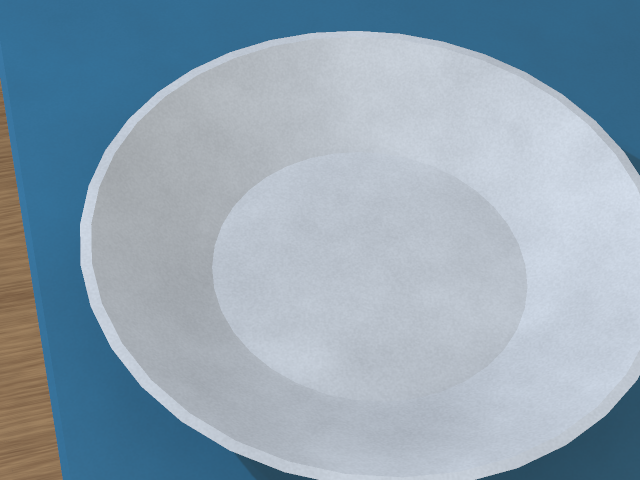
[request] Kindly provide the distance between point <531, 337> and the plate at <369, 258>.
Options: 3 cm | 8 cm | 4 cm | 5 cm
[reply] 5 cm
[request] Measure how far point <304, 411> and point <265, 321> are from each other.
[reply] 3 cm
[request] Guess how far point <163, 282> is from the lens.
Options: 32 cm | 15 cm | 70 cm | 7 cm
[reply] 32 cm
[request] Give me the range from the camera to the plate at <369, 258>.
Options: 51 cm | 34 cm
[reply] 34 cm
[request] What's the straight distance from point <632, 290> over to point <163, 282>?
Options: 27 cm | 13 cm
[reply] 13 cm
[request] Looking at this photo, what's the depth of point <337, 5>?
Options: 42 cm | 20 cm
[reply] 42 cm
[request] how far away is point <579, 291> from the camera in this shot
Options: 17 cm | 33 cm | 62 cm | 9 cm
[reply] 33 cm
